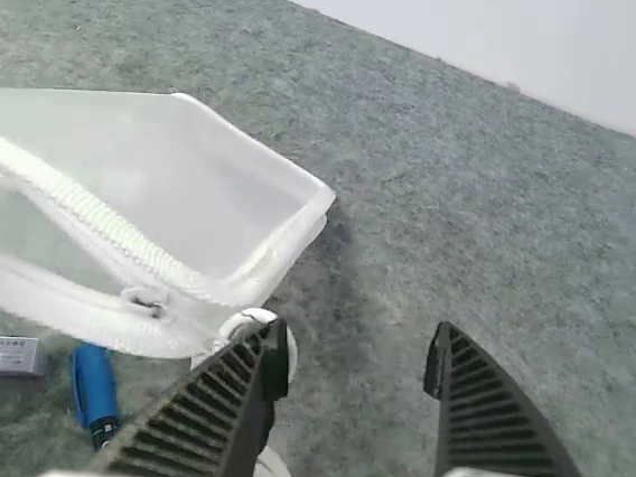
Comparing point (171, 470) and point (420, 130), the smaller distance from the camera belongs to point (171, 470).
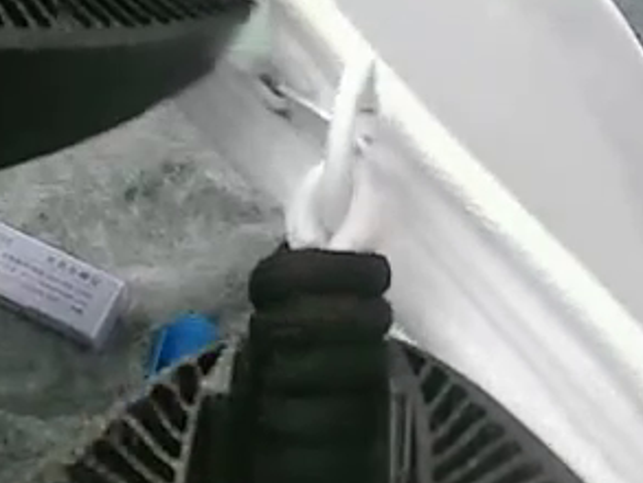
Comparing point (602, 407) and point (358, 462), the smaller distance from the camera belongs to point (358, 462).
